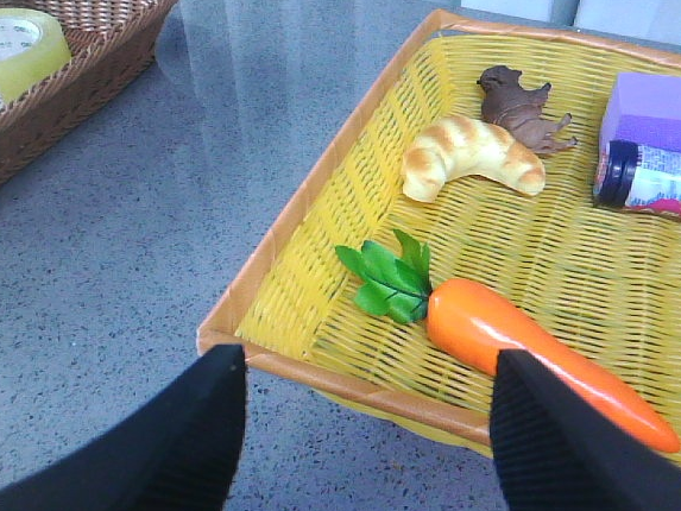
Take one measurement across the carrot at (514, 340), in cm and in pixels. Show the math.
True size ≈ 19.1 cm
Endpoints: (337, 246), (668, 423)
Apparent size = √((668 − 337)² + (423 − 246)²) = 375 px
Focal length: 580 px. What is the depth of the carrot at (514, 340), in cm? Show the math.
Distance from the camera = focal length × true size ÷ apparent size = 580 × 19.1 ÷ 375 = 29.5 cm
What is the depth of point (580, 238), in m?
0.406
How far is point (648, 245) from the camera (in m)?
0.403
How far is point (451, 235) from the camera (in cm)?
40.2
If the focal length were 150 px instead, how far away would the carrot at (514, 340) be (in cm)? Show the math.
Distance from the camera = focal length × true size ÷ apparent size = 150 × 19.1 ÷ 375 = 7.6 cm
